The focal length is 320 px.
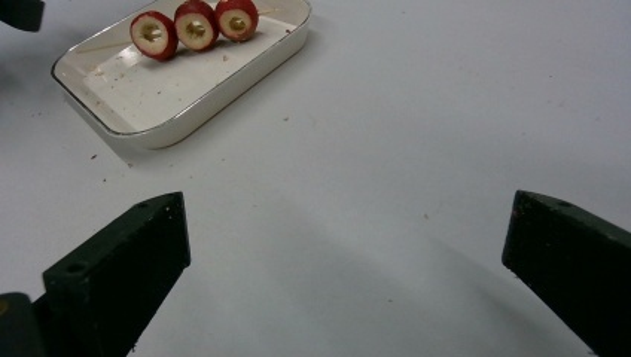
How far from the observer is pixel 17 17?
0.719 feet

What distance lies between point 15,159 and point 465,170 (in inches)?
10.23

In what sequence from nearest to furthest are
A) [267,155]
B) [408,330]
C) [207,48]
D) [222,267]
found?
[408,330] → [222,267] → [267,155] → [207,48]

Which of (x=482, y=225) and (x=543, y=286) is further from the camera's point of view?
(x=482, y=225)

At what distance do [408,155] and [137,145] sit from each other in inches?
5.53

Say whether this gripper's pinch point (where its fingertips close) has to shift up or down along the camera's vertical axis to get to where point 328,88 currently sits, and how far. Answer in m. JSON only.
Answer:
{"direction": "up", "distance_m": 0.059}

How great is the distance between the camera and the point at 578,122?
0.468 ft

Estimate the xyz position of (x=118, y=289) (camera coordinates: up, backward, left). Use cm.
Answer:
(-2.1, -6.2, 3.8)

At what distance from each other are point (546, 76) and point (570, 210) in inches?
4.87

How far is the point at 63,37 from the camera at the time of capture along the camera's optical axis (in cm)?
30.4

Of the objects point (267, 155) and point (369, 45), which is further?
point (369, 45)

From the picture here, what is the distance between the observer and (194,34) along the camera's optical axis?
0.222 m

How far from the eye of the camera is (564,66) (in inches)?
6.49

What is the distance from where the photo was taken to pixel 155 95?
210 mm

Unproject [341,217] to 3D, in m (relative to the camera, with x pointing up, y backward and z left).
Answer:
(-0.017, -0.135, -0.011)

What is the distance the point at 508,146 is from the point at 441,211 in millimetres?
46

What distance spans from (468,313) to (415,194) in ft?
0.161

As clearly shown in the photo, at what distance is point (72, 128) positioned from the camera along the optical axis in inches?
8.31

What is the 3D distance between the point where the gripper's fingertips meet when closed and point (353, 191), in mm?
31

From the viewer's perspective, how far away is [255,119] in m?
0.183

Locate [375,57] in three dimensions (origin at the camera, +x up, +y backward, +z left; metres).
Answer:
(0.074, -0.198, -0.037)

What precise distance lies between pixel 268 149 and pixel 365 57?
0.088 metres

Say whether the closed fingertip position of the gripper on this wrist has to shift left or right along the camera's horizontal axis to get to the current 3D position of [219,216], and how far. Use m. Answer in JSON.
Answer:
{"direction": "left", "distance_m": 0.052}

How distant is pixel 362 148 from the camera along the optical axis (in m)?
0.156

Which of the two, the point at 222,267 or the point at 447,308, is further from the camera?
the point at 222,267

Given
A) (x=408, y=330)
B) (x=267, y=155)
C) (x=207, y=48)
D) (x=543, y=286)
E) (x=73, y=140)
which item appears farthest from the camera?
(x=207, y=48)

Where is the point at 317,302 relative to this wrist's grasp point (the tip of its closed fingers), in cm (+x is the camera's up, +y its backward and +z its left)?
(-3.8, -0.4, 0.8)
